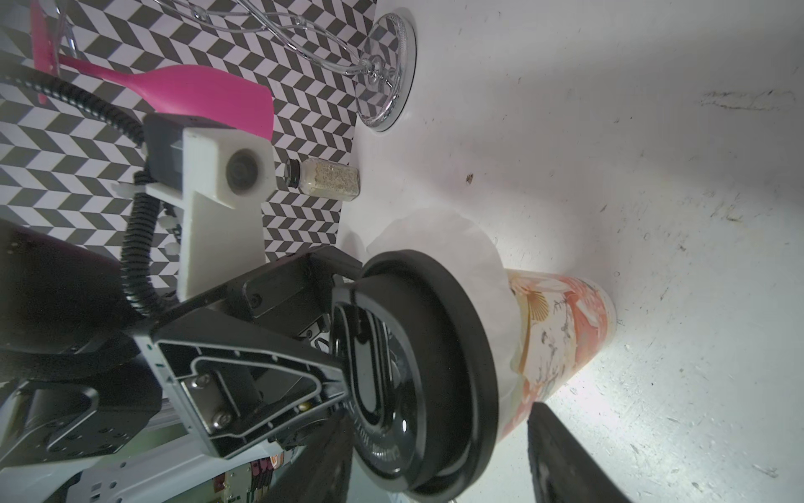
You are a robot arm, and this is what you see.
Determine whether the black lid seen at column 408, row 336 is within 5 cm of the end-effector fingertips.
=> Yes.
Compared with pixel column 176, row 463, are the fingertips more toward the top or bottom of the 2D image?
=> Top.
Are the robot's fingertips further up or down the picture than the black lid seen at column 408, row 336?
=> Down.
